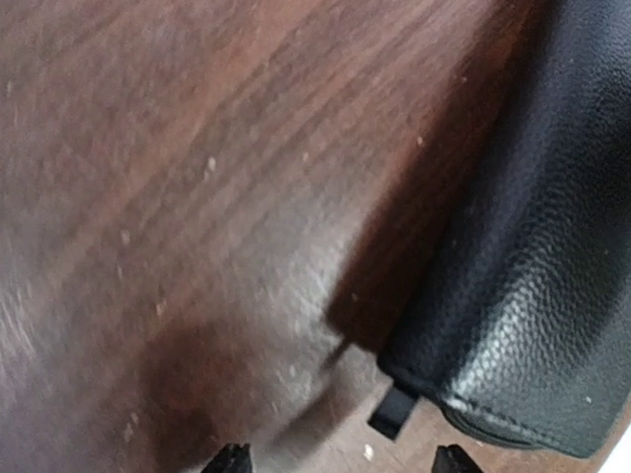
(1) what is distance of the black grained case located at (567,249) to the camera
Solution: ~9.5 centimeters.
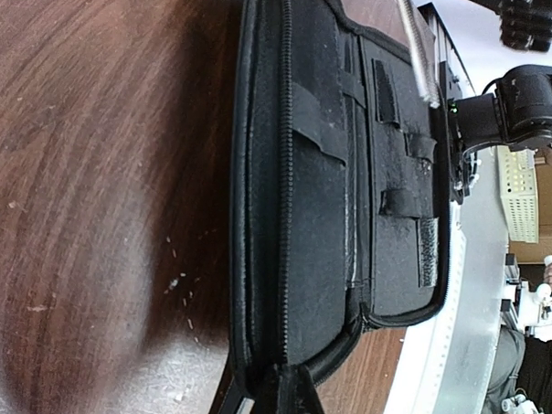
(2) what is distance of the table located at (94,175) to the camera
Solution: ~9.6 centimeters.
